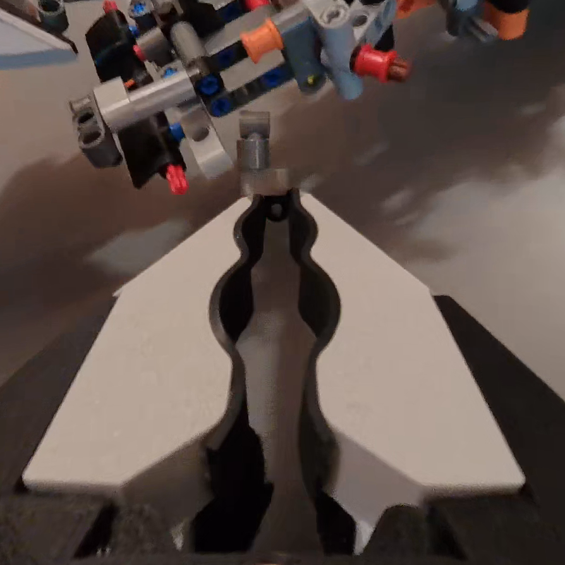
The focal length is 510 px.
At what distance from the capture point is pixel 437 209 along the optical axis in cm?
15.7

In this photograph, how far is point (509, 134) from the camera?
5.97 inches

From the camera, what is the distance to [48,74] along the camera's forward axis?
33.3 centimetres

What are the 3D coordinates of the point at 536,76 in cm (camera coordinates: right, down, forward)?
(7.8, -6.4, 15.3)

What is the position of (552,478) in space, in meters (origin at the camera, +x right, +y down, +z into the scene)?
(0.034, 0.024, 0.067)

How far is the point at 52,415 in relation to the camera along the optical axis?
0.073 meters

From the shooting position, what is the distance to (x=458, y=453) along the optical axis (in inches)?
2.74

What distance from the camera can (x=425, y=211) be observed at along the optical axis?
0.159 m

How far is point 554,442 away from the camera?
7.1 centimetres

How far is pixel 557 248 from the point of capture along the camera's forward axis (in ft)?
0.447

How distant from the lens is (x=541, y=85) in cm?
15.1
